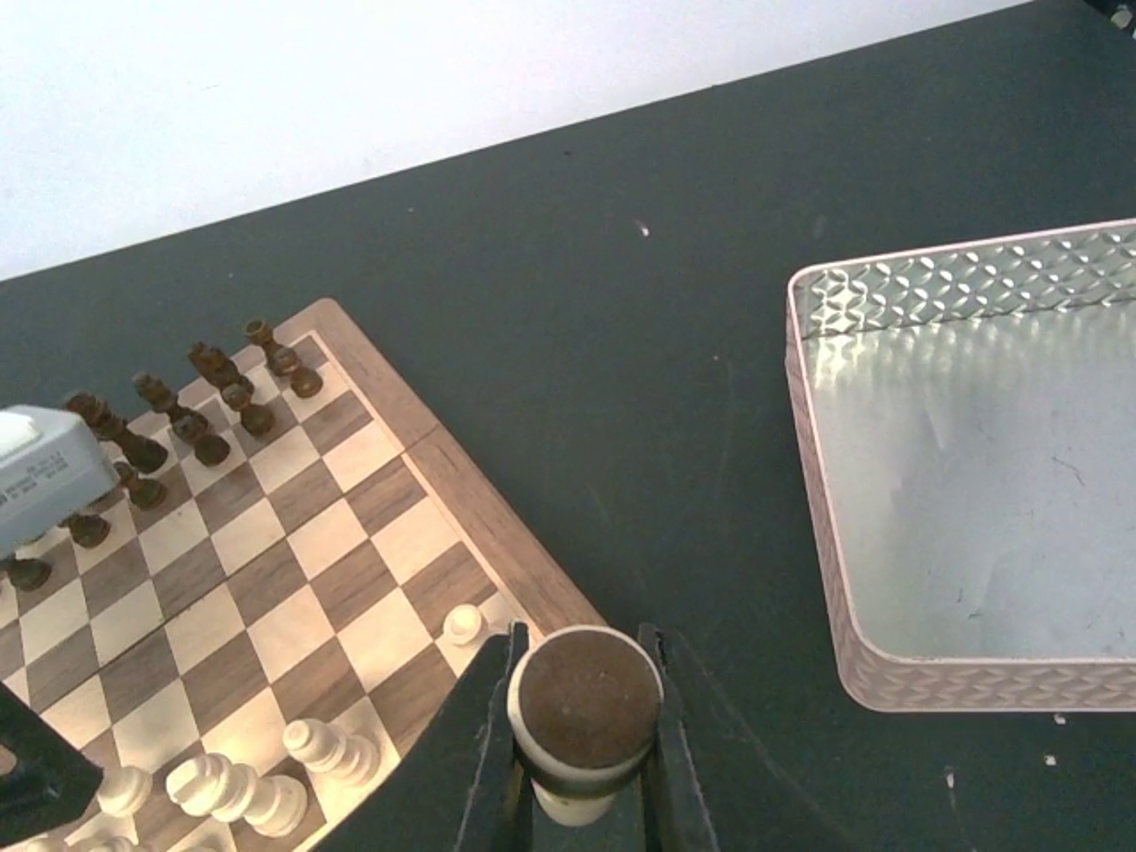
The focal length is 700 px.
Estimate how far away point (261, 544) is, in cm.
30.9
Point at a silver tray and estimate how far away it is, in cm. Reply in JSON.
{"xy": [964, 373], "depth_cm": 30.0}
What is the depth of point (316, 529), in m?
0.31
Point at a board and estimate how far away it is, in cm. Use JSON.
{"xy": [293, 577], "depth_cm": 29.4}
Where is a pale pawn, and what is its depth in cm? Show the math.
Location: (332, 753)
Edge pixels: (323, 772), (339, 729)
Apparent size = sqrt((339 - 323)^2 + (772 - 729)^2) = 46 px
Physical size ≈ 1.4 cm
Distance from the camera = focal length * physical size / apparent size = 700 * 1.4 / 46 = 21.3 cm
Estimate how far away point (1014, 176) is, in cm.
36.8
